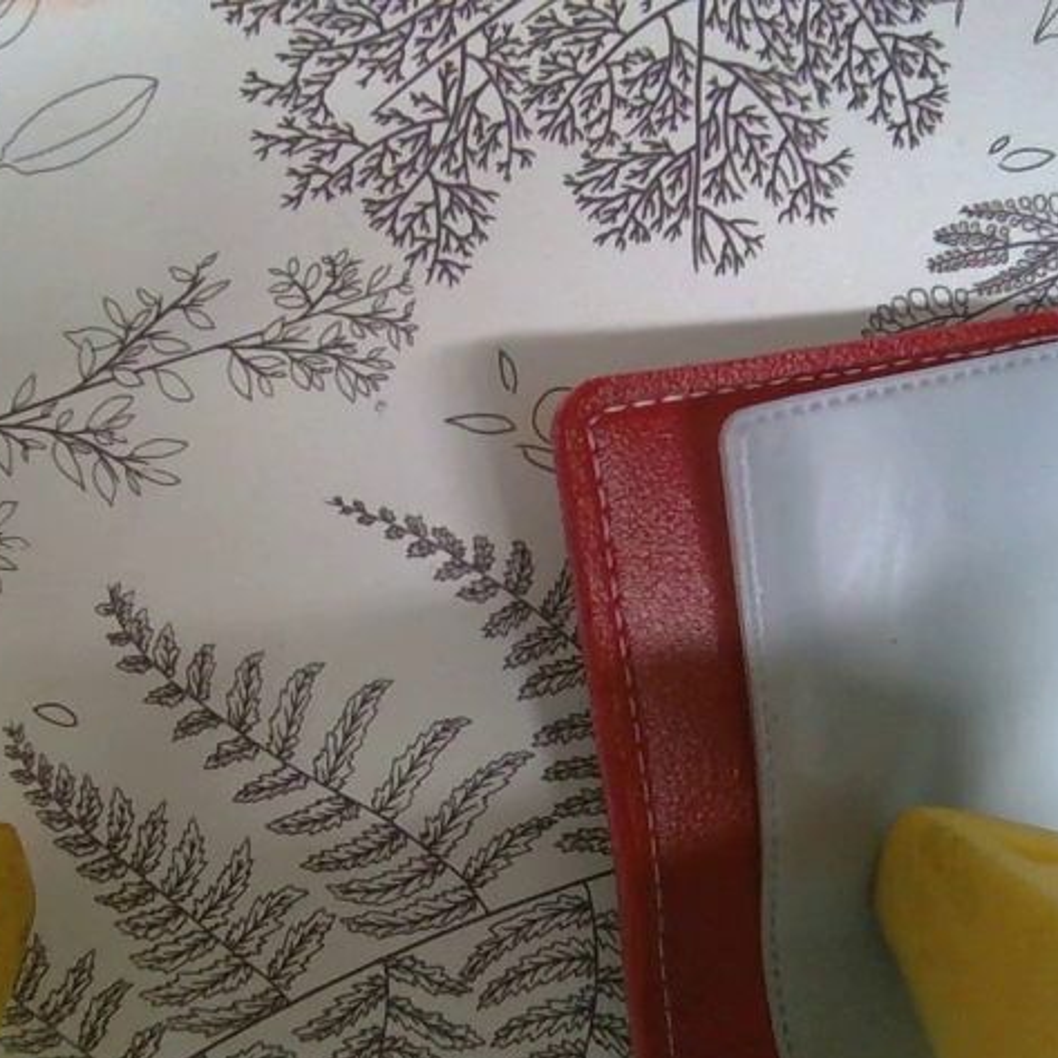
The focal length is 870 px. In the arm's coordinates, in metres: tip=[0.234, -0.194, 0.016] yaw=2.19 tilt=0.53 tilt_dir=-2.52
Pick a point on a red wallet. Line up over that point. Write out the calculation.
Red wallet: pixel (638, 435)
Where the gripper would land: (455, 844)
Gap right in the image: about 0.019 m
Gap up in the image: about 0.044 m
Image right, in the arm's axes = (cos(yaw), sin(yaw)) = (cos(2.19), sin(2.19)) = (-0.580, 0.814)
Image up, in the arm's axes = (-sin(yaw), cos(yaw)) = (-0.814, -0.580)
Move = gap right * image right + gap up * image up = 0.019 * (-0.580, 0.814) + 0.044 * (-0.814, -0.580) = (-0.047, -0.010) m
Goal = tip + move = (0.234, -0.194) + (-0.047, -0.010) = (0.187, -0.204) m
Length of the move = sqrt((-0.047)^2 + (-0.010)^2) = 0.048 m
Already lined up (within 0.02 m)? 0.048 >= 0.02, so no
